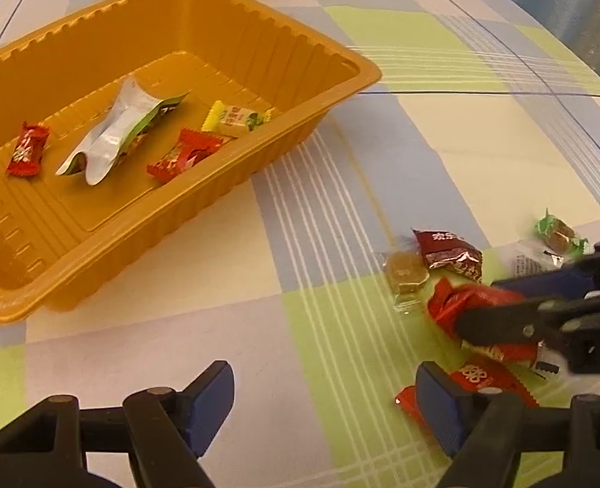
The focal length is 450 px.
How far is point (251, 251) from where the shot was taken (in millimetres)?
263

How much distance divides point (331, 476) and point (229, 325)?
0.306ft

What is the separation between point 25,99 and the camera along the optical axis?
28.2 cm

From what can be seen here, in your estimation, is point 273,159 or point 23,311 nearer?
point 23,311

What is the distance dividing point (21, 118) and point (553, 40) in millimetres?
686

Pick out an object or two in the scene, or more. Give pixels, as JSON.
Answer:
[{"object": "flat red packet", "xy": [488, 383]}]

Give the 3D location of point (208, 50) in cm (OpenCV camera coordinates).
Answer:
(-7.9, -16.5, 35.8)

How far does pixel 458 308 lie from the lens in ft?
0.67

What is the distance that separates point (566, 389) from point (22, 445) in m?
0.27

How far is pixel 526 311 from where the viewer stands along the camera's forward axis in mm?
175

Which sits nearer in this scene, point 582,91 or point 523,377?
point 523,377

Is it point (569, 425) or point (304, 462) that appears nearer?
point (569, 425)

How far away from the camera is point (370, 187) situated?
309 millimetres

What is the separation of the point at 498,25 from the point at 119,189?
554 mm

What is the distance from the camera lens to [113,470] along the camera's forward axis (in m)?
0.17

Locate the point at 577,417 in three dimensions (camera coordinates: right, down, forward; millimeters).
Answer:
(57, 35, 75)

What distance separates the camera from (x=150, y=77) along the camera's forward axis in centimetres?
34.6

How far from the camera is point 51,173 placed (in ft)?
0.90
